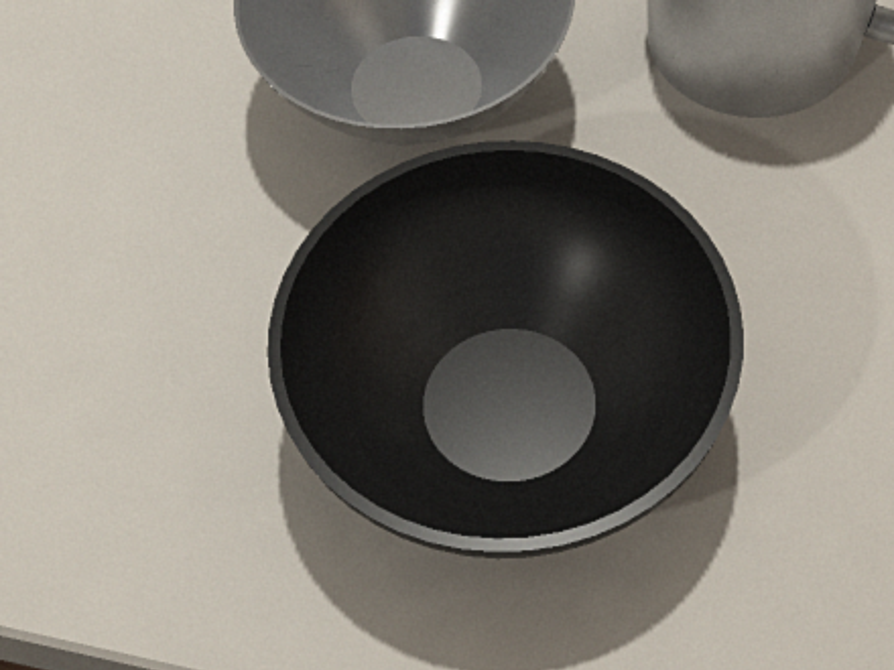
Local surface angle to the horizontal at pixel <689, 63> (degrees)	86
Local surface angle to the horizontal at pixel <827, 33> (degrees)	88
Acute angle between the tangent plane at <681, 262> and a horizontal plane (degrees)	66
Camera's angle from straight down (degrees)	31
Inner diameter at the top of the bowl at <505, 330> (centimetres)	11
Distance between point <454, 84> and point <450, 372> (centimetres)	10
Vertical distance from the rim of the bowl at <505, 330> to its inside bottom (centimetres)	4
